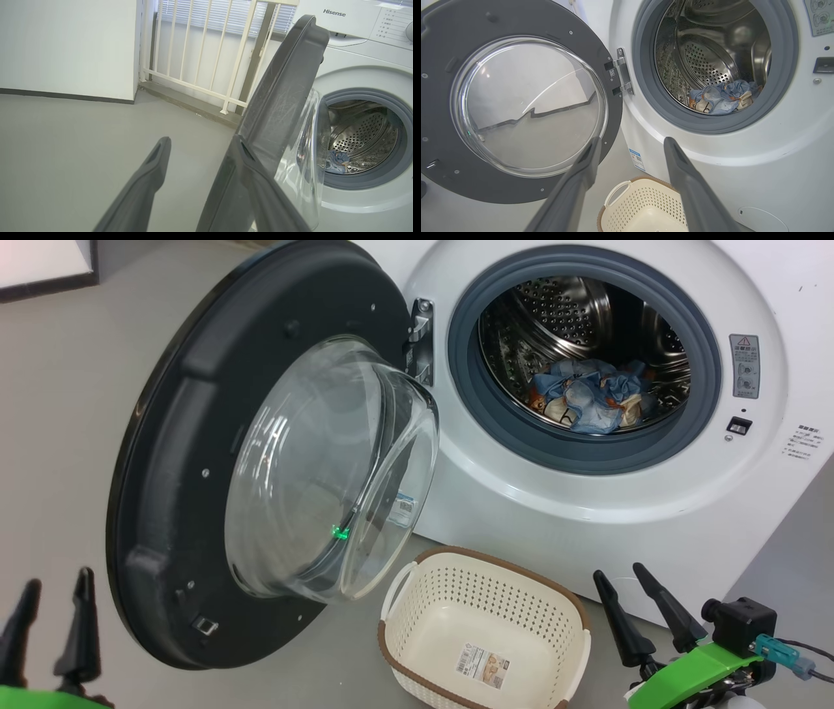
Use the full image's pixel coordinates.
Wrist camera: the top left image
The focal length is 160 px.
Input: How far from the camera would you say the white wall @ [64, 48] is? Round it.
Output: I'd say 114 centimetres.
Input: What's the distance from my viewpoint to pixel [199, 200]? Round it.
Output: Roughly 70 centimetres from the viewpoint.
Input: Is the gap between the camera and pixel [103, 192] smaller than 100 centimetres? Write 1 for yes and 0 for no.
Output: 1
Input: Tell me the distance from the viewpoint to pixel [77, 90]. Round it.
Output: Roughly 132 centimetres from the viewpoint.
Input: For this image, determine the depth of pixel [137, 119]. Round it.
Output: 125 centimetres, roughly.
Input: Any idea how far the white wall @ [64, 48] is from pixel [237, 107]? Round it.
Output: About 145 centimetres.
